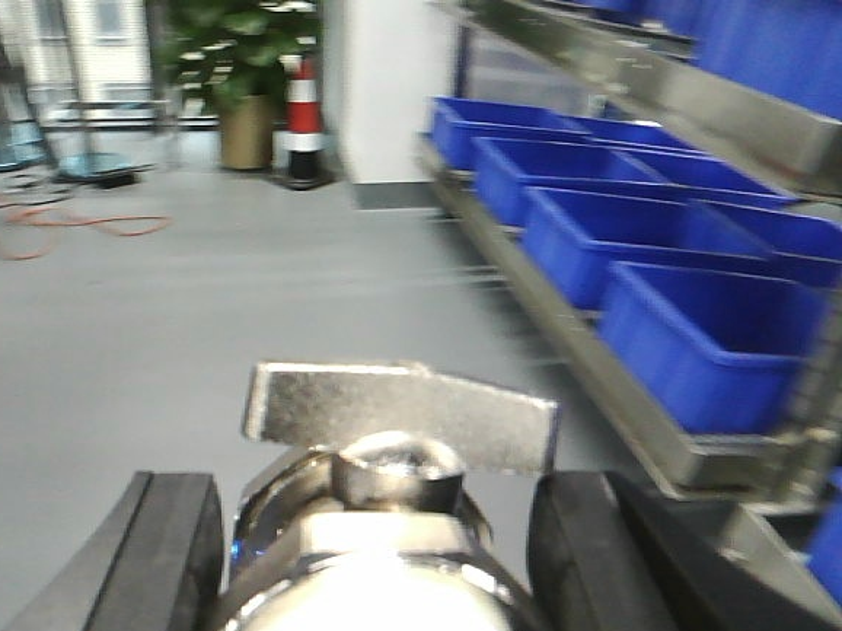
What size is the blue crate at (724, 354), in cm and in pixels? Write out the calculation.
True size ~ 37.4 cm
Edges: (603, 340), (801, 364)
Size in pixels = sqrt((801 - 603)**2 + (364 - 340)**2) = 199 px
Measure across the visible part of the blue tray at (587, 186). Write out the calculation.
True size ~ 53.1 cm
Edges: (476, 180), (668, 191)
Size in pixels = sqrt((668 - 476)**2 + (191 - 180)**2) = 192 px
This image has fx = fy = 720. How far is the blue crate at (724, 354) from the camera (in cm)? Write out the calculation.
Distance = focal length * true size / size in pixels = 720 * 37.4 / 199 = 135.3 cm
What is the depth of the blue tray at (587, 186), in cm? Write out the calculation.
Distance = focal length * true size / size in pixels = 720 * 53.1 / 192 = 199.1 cm
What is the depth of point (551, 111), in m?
2.666
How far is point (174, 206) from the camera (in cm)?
294.6
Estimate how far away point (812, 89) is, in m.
0.989
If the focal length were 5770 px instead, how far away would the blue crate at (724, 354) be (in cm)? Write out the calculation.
Distance = focal length * true size / size in pixels = 5770 * 37.4 / 199 = 1084.4 cm
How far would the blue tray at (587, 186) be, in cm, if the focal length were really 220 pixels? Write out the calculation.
Distance = focal length * true size / size in pixels = 220 * 53.1 / 192 = 60.8 cm
